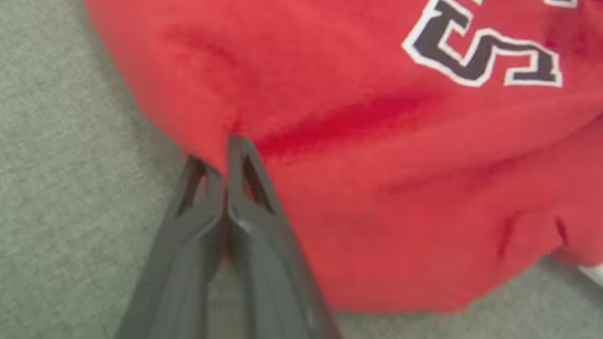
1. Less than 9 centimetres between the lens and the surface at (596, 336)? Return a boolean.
false
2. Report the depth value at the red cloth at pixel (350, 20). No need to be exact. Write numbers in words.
thirteen centimetres
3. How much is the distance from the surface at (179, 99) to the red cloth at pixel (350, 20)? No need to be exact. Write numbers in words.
six centimetres
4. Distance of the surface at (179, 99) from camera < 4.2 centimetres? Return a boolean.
false
